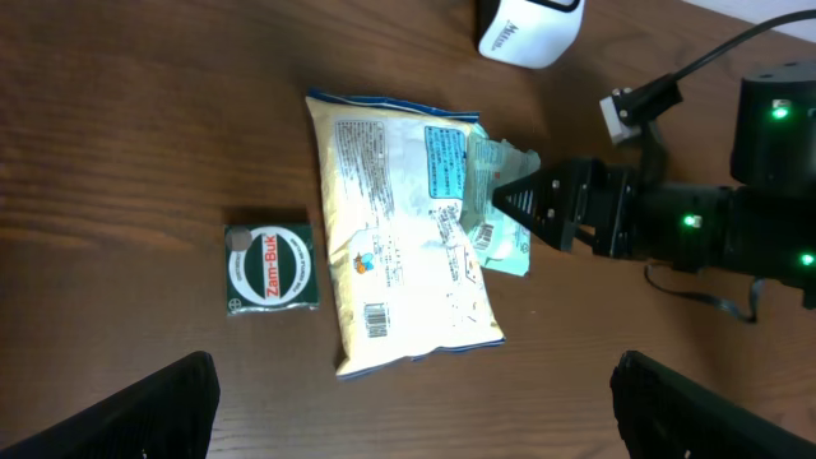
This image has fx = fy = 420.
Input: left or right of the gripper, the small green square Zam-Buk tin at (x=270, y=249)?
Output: Left
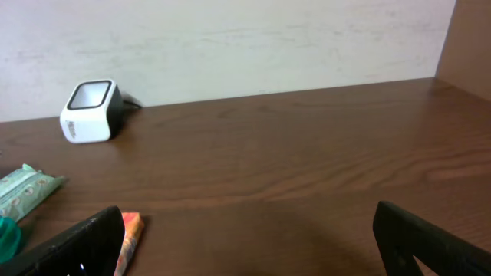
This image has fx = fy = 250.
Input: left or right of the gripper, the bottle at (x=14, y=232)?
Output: Left
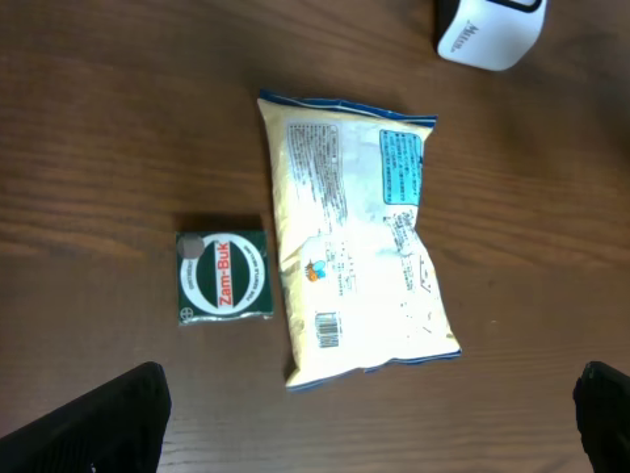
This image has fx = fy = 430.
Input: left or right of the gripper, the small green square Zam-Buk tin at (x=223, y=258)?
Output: Left
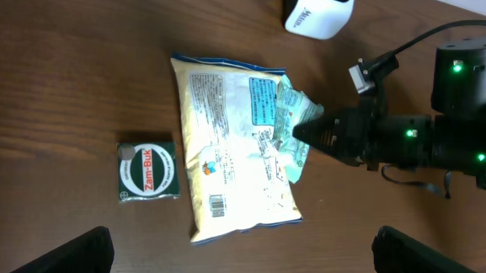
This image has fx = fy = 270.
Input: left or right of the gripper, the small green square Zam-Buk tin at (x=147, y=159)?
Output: Left
